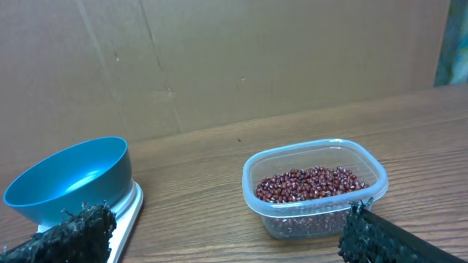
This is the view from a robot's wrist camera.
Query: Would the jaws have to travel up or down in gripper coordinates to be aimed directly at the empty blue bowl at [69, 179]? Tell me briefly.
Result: Go down.
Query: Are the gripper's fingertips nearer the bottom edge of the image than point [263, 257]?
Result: No.
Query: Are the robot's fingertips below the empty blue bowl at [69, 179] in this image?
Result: Yes.
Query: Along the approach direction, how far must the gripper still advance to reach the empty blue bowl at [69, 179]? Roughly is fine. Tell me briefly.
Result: 10 inches in the pointing direction.
